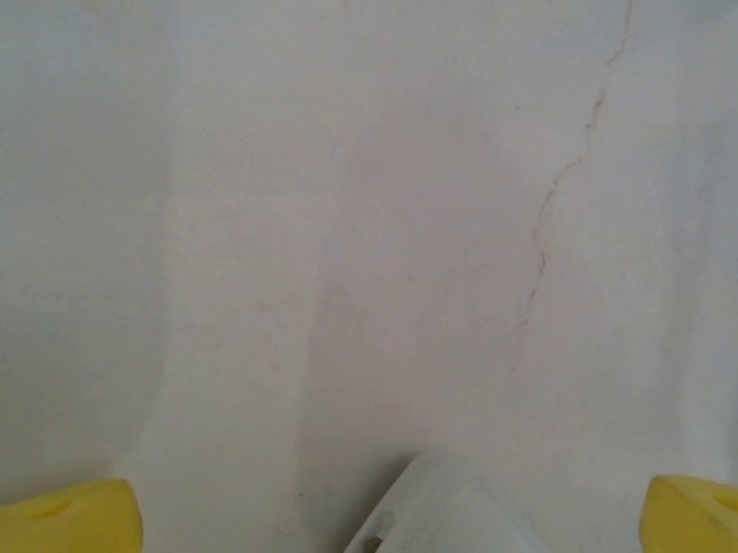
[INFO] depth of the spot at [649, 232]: 7.7 inches
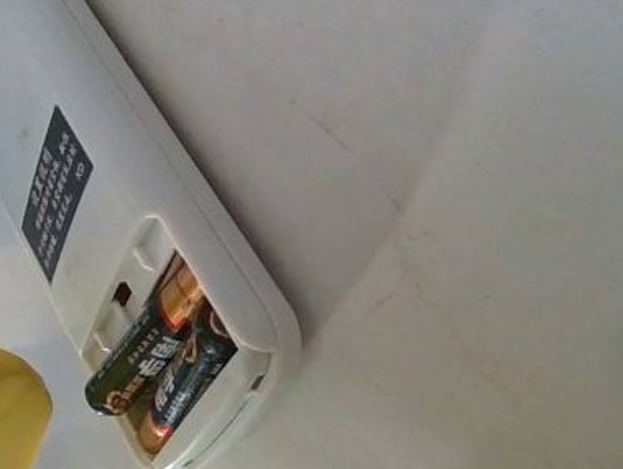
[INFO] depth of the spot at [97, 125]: 4.6 inches
